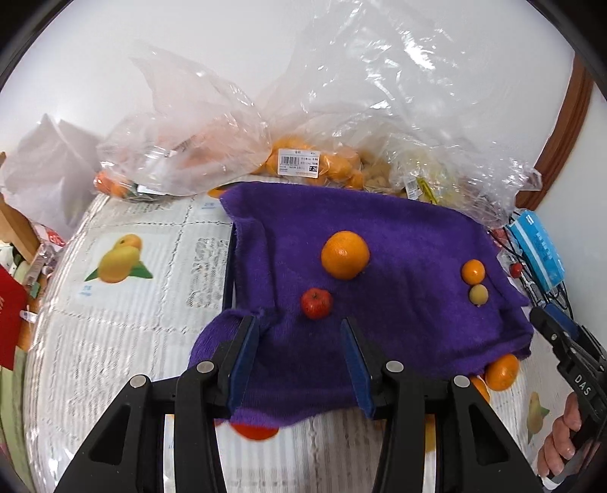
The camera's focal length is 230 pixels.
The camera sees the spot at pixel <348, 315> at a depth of 19.2 cm.
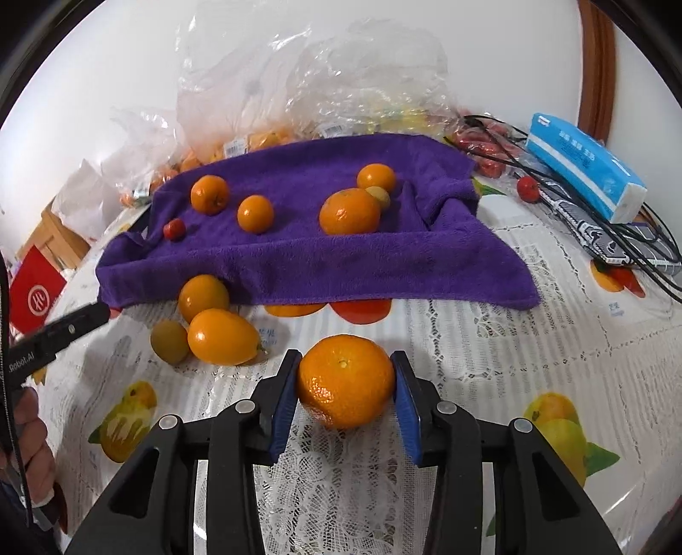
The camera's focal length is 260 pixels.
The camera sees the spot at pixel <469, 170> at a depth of 22.9 cm.
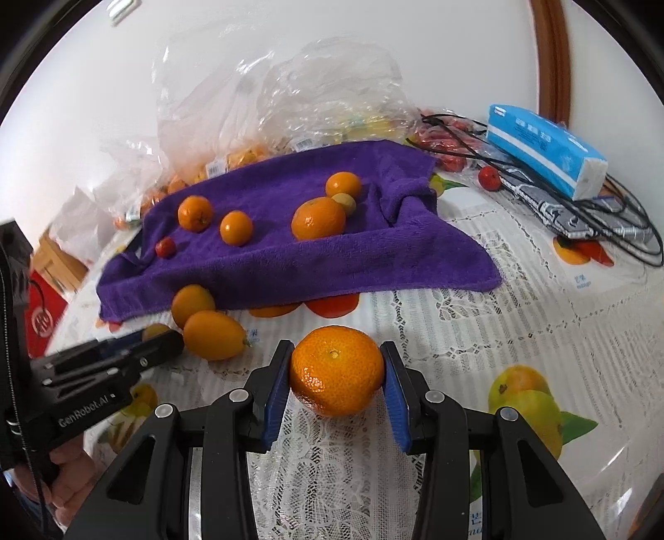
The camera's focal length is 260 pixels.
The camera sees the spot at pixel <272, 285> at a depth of 16.3 cm.
